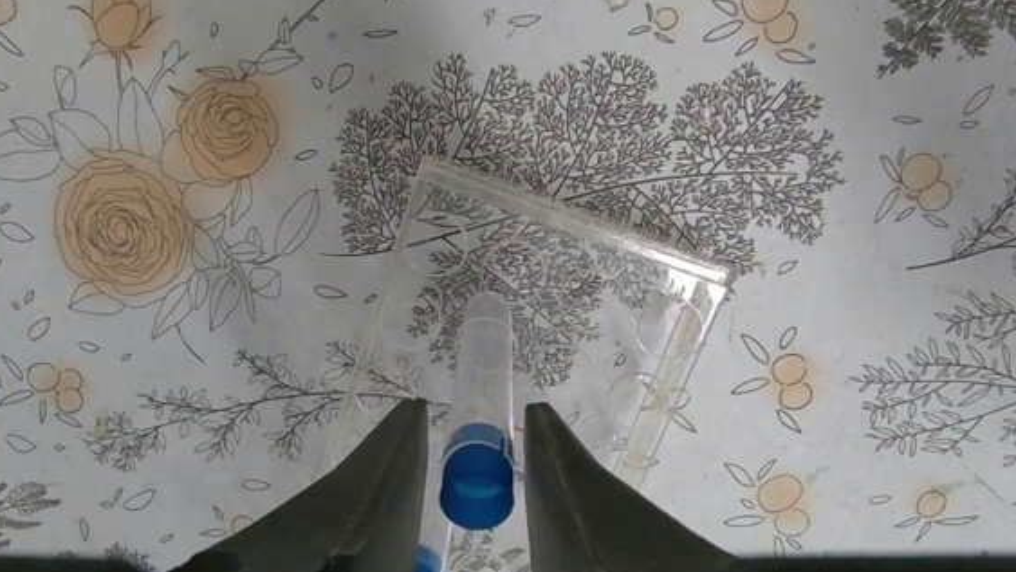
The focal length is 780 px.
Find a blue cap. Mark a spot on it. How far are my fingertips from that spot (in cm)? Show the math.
Where the fingertips would meet: pixel (476, 416), depth: about 14.9 cm
Blue cap: pixel (480, 471), depth: about 13.2 cm
Forward = object depth - fingertip depth = 13.2 - 14.9 = -1.7 cm
Right of the fingertips: about 0.1 cm
Down from the fingertips: about 0.7 cm
Total distance = sqrt(forward^2 + right^2 + down^2) = sqrt((-1.7)^2 + 0.1^2 + 0.7^2) = 1.8 cm
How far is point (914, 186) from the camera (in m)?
0.20
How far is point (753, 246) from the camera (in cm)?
20.6
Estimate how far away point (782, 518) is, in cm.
22.2
